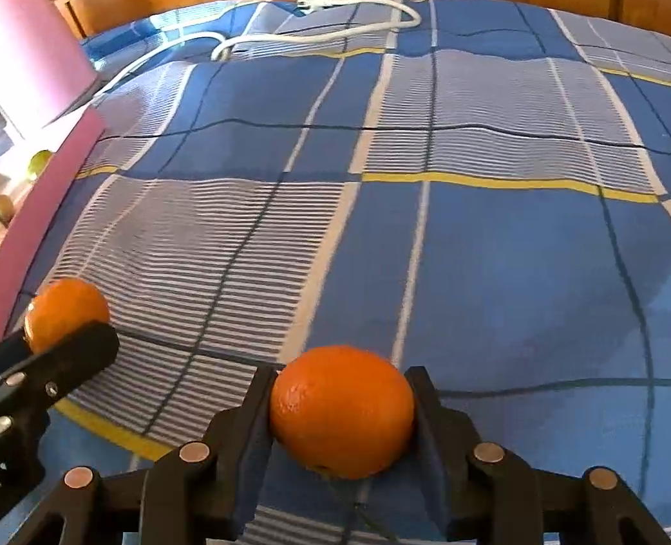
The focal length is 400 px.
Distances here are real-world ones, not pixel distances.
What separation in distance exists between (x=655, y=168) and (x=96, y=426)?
309mm

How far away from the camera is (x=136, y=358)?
0.496 feet

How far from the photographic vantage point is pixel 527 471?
68 millimetres

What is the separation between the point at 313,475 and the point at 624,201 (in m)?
0.185

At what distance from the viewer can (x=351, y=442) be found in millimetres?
89

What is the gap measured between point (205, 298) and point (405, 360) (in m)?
0.090

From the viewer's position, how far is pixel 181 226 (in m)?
0.201

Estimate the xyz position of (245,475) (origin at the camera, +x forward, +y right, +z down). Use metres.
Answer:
(0.076, -0.020, 0.044)

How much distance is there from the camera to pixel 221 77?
28.8cm

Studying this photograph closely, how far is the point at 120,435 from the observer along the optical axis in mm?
129

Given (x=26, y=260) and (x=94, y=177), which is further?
(x=94, y=177)

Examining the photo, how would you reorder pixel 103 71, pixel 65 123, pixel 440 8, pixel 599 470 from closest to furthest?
pixel 599 470 < pixel 65 123 < pixel 440 8 < pixel 103 71

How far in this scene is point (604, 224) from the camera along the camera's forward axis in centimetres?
15.1

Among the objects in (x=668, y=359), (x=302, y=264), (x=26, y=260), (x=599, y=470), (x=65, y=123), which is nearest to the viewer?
(x=599, y=470)

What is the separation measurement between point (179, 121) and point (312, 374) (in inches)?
10.17

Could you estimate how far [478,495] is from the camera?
0.221 feet

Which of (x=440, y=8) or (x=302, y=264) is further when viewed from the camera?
(x=440, y=8)

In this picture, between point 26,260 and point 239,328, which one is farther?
point 26,260

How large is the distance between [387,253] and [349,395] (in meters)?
0.084

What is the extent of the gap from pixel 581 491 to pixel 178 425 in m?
0.128

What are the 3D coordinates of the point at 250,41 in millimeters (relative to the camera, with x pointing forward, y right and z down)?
(293, -73, -198)

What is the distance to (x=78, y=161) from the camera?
0.881ft

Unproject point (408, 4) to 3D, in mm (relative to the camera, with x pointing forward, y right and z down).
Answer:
(340, 76, -279)
